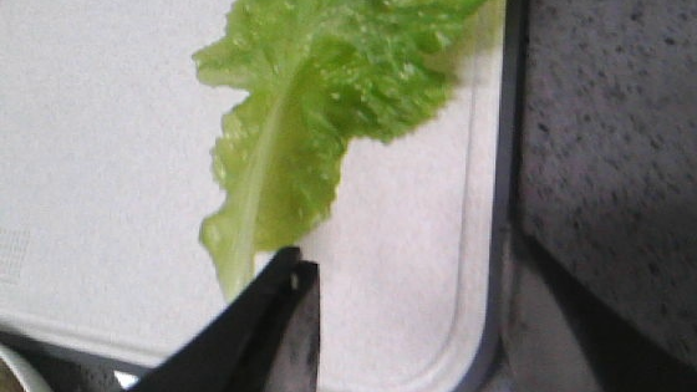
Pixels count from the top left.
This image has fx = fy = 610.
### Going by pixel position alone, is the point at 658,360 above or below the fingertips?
In the photo, the point at 658,360 is below the fingertips.

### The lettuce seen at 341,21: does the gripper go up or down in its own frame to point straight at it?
It's up in the gripper's frame.

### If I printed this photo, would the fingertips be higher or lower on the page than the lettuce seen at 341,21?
The fingertips are lower in the photo.

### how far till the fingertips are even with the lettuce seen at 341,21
Looks like 12.1 centimetres.

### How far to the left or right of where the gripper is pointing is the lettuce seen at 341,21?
Approximately 2.3 centimetres left.

